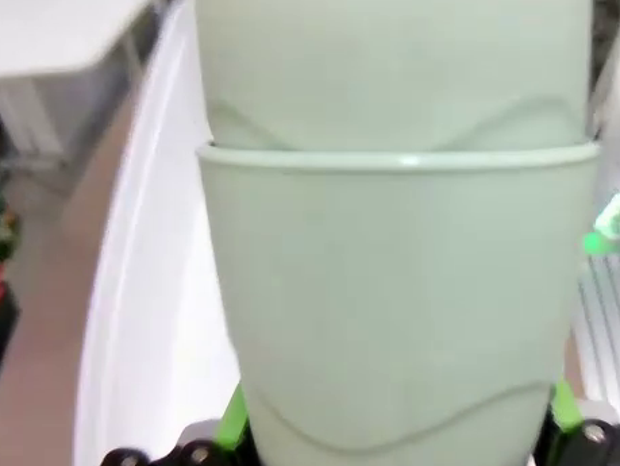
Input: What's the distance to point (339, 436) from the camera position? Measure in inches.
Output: Its depth is about 3 inches.
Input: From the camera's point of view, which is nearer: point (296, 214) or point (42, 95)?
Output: Point (296, 214).
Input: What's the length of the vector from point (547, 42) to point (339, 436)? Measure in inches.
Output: Roughly 3 inches in a straight line.
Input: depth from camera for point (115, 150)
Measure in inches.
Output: Roughly 25 inches.
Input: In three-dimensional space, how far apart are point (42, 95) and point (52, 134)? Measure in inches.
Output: Just about 7 inches.
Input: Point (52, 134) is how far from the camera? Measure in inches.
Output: 72 inches, roughly.
